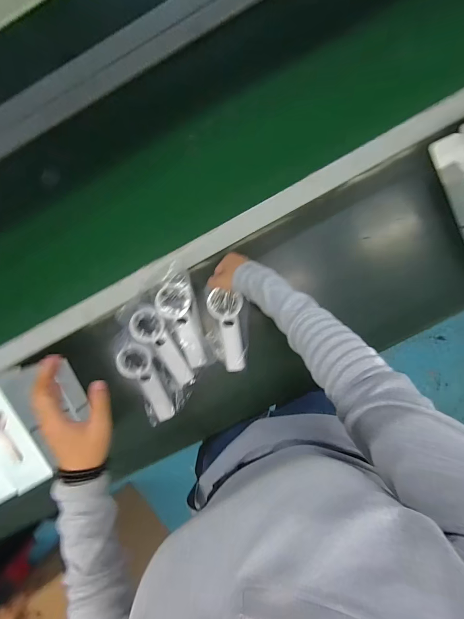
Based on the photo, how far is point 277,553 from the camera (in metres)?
0.192

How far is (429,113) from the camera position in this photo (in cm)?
54.4

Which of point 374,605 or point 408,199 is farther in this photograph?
point 408,199

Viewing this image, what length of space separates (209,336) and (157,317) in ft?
0.351

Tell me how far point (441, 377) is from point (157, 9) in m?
1.478

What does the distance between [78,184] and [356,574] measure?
0.706m

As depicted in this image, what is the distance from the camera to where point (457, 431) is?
23.3cm

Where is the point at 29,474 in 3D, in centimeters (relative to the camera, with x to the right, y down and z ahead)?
(-29.0, 23.8, 42.6)

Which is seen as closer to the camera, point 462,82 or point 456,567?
point 456,567

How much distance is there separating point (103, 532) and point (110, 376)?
0.350 metres

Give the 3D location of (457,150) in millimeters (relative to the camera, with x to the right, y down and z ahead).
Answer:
(390, -274, 559)

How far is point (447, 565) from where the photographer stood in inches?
5.60

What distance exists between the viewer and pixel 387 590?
0.150 meters

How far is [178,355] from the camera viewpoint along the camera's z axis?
557 millimetres

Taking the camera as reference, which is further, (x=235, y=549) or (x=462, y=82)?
(x=462, y=82)

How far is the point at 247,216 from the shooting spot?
58.4cm

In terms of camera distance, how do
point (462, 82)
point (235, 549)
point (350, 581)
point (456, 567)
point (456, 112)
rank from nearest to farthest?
point (456, 567)
point (350, 581)
point (235, 549)
point (456, 112)
point (462, 82)

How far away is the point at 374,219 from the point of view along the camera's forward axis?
0.668m

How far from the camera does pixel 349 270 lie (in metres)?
0.731

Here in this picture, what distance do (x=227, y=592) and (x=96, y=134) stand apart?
0.701 metres

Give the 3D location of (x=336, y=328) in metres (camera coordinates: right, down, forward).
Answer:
(0.126, 0.025, 0.374)

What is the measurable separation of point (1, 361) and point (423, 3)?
3.338 feet

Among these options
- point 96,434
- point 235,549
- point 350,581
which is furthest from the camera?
point 96,434
